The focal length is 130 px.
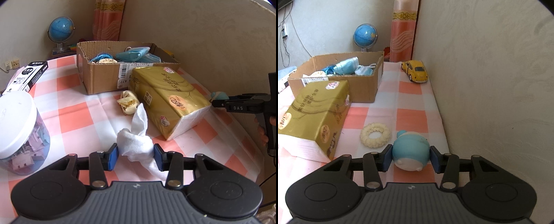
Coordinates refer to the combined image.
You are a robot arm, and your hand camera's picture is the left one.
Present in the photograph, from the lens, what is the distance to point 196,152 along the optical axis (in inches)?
7.83

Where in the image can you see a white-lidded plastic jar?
[19, 131]

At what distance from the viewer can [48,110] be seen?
0.638 ft

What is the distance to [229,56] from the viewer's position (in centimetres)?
27.7

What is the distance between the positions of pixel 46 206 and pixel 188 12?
556 millimetres

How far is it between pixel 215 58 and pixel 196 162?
0.378 m

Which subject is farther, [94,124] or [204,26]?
[204,26]

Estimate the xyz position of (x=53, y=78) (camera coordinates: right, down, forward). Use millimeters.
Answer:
(-205, -93, 260)

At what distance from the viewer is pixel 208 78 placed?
0.365 meters

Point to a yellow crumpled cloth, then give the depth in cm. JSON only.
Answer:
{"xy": [128, 104], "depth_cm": 19.9}

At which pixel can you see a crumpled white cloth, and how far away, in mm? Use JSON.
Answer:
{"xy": [136, 138], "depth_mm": 126}

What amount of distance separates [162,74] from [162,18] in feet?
1.337

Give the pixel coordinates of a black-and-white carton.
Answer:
(27, 77)

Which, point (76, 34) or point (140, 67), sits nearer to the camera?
point (140, 67)

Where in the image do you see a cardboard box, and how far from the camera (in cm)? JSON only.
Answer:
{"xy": [103, 77], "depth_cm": 22.2}

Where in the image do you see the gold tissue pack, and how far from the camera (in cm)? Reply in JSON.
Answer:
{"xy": [169, 98], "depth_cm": 18.1}

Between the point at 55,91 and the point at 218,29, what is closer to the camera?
the point at 55,91

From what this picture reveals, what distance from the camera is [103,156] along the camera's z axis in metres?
0.102

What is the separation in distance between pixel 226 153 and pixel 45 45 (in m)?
1.313

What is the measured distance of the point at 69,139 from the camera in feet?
0.557

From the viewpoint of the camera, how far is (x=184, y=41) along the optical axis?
1.295 feet

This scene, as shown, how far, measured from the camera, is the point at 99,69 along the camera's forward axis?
0.205 metres

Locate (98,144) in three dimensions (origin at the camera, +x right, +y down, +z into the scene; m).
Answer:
(-0.055, 0.041, 0.176)
